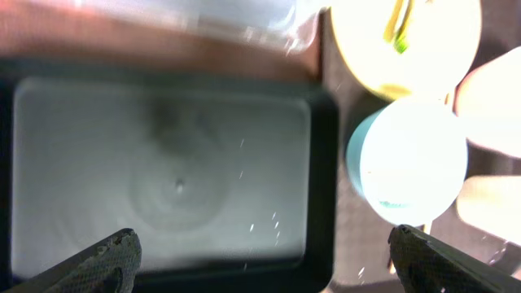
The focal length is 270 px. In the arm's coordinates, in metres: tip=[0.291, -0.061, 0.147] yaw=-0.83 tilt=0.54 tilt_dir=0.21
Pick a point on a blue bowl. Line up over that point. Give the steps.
Blue bowl: pixel (411, 159)
Where the gripper would land: (213, 183)
Error right in the image: about 0.203 m
Error up in the image: about 0.022 m
Image right, in the arm's axes = (cos(yaw), sin(yaw)) = (cos(-0.83), sin(-0.83)) = (0.675, -0.738)
Image up, in the arm's axes = (-sin(yaw), cos(yaw)) = (0.738, 0.675)
Move = error right * image right + error up * image up = 0.203 * (0.675, -0.738) + 0.022 * (0.738, 0.675) = (0.153, -0.135) m
Target = tip + move = (0.291, -0.061) + (0.153, -0.135) = (0.444, -0.196) m
Length of the move = sqrt(0.153^2 + (-0.135)^2) = 0.204 m
Lined up to begin with (within 0.02 m)? 0.204 >= 0.02, so no
